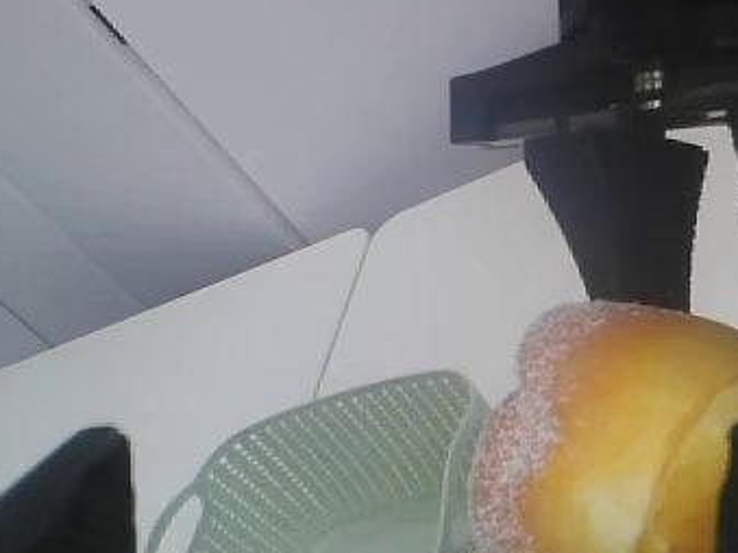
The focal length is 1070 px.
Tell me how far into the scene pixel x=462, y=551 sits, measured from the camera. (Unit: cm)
Around 49.2 cm
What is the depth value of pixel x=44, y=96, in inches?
Around 40.7 in
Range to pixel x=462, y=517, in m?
Around 0.496 m
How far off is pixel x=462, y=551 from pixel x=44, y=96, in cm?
Around 71.1 cm
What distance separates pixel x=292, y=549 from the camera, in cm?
Around 67.5 cm
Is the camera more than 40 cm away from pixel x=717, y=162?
Yes
